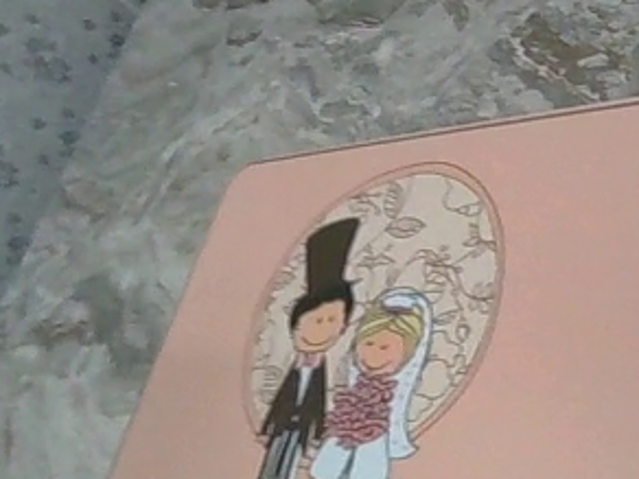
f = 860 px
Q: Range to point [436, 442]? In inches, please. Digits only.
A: 10
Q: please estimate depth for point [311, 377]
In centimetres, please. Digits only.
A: 30
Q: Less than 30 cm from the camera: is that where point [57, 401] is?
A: No.
